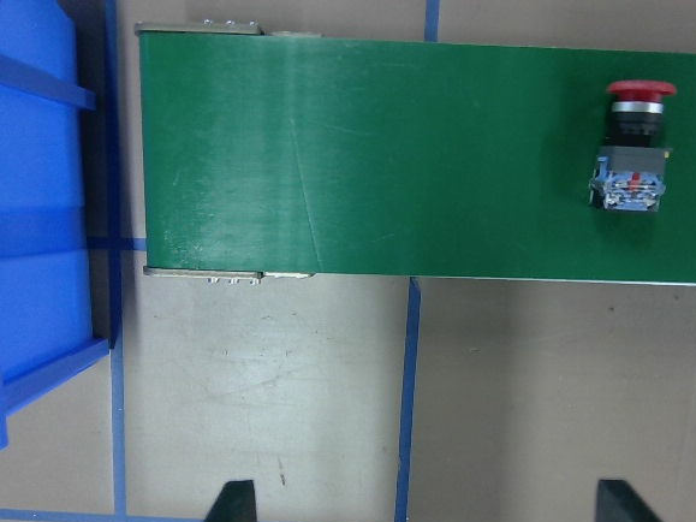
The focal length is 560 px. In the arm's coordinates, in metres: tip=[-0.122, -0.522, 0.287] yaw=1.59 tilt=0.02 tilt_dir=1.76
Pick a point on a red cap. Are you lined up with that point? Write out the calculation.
Red cap: at (647, 90)
Going straight down, the gripper lands at: (400, 322)
Offset right in the picture: about 0.152 m
Offset up in the picture: about 0.157 m
Picture right, in the arm's axes = (cos(yaw), sin(yaw)) = (cos(1.59), sin(1.59)) = (-0.019, 1.000)
Picture up, in the arm's axes = (-sin(yaw), cos(yaw)) = (-1.000, -0.019)
Move = offset right * picture right + offset up * picture up = 0.152 * (-0.019, 1.000) + 0.157 * (-1.000, -0.019) = (-0.160, 0.149) m
New position = tip + move = (-0.122, -0.522) + (-0.160, 0.149) = (-0.282, -0.373) m
Length of the move = sqrt((-0.160)^2 + 0.149^2) = 0.219 m
Lined up (within 0.02 m)? 0.219 >= 0.02, so no
